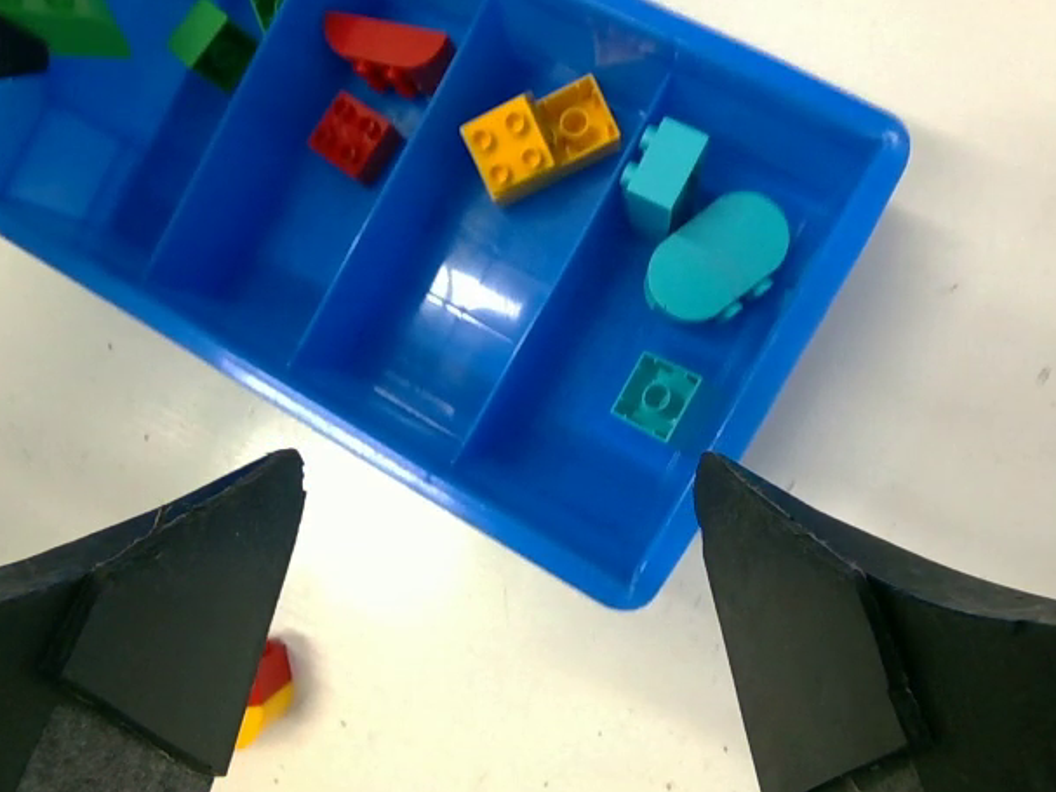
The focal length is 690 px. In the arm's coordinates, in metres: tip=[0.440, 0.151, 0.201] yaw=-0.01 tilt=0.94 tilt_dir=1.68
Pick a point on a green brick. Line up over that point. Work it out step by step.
Green brick: at (56, 4)
Where the gripper would land: (575, 442)
Offset right in the picture ~ -0.178 m
Offset up in the picture ~ 0.163 m
Picture right, in the arm's axes = (cos(yaw), sin(yaw)) = (cos(-0.01), sin(-0.01)) = (1.000, -0.010)
Picture up, in the arm's axes = (-sin(yaw), cos(yaw)) = (0.010, 1.000)
Move = offset right * picture right + offset up * picture up = -0.178 * (1.000, -0.010) + 0.163 * (0.010, 1.000) = (-0.176, 0.165) m
Goal = tip + move = (0.440, 0.151) + (-0.176, 0.165) = (0.264, 0.316) m
Length of the move = sqrt((-0.176)**2 + 0.165**2) = 0.241 m
Already lined up (within 0.02 m)? 0.241 >= 0.02, so no
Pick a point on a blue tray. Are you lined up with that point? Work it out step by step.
Blue tray: at (458, 335)
Where the gripper would land: (575, 442)
Offset right in the picture ~ -0.057 m
Offset up in the picture ~ 0.053 m
Picture right, in the arm's axes = (cos(yaw), sin(yaw)) = (cos(-0.01), sin(-0.01)) = (1.000, -0.010)
Picture up, in the arm's axes = (-sin(yaw), cos(yaw)) = (0.010, 1.000)
Move = offset right * picture right + offset up * picture up = -0.057 * (1.000, -0.010) + 0.053 * (0.010, 1.000) = (-0.056, 0.054) m
Goal = tip + move = (0.440, 0.151) + (-0.056, 0.054) = (0.384, 0.205) m
Length of the move = sqrt((-0.056)**2 + 0.054**2) = 0.078 m
Lined up (within 0.02 m)? 0.078 >= 0.02, so no
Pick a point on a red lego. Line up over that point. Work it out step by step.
Red lego: at (399, 56)
Where the gripper would land: (575, 442)
Offset right in the picture ~ -0.075 m
Offset up in the picture ~ 0.176 m
Picture right, in the arm's axes = (cos(yaw), sin(yaw)) = (cos(-0.01), sin(-0.01)) = (1.000, -0.010)
Picture up, in the arm's axes = (-sin(yaw), cos(yaw)) = (0.010, 1.000)
Move = offset right * picture right + offset up * picture up = -0.075 * (1.000, -0.010) + 0.176 * (0.010, 1.000) = (-0.073, 0.177) m
Goal = tip + move = (0.440, 0.151) + (-0.073, 0.177) = (0.367, 0.328) m
Length of the move = sqrt((-0.073)**2 + 0.177**2) = 0.191 m
Already lined up (within 0.02 m)? 0.191 >= 0.02, so no
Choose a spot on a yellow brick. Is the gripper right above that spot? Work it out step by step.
Yellow brick: at (508, 141)
Where the gripper would land: (575, 442)
Offset right in the picture ~ -0.022 m
Offset up in the picture ~ 0.130 m
Picture right, in the arm's axes = (cos(yaw), sin(yaw)) = (cos(-0.01), sin(-0.01)) = (1.000, -0.010)
Picture up, in the arm's axes = (-sin(yaw), cos(yaw)) = (0.010, 1.000)
Move = offset right * picture right + offset up * picture up = -0.022 * (1.000, -0.010) + 0.130 * (0.010, 1.000) = (-0.021, 0.130) m
Goal = tip + move = (0.440, 0.151) + (-0.021, 0.130) = (0.419, 0.281) m
Length of the move = sqrt((-0.021)**2 + 0.130**2) = 0.132 m
Lined up (within 0.02 m)? 0.132 >= 0.02, so no
